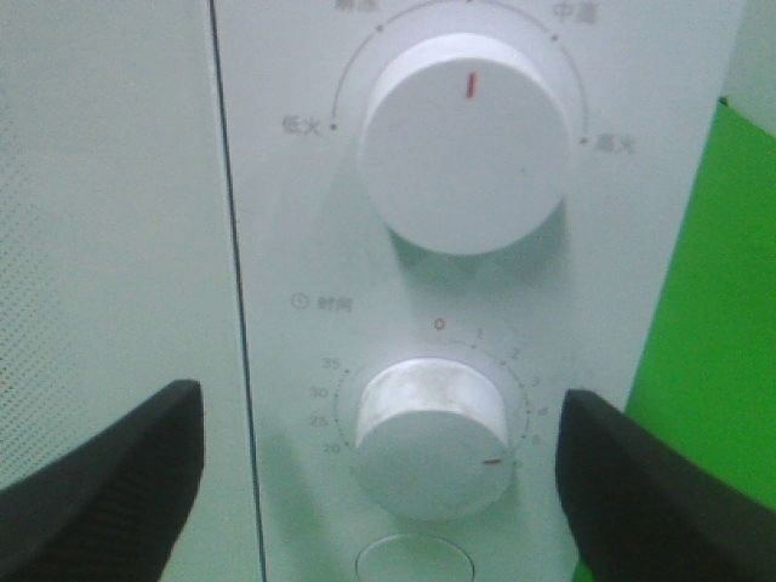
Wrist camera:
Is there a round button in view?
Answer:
Yes.
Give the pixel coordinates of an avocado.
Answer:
I can't see the avocado here.
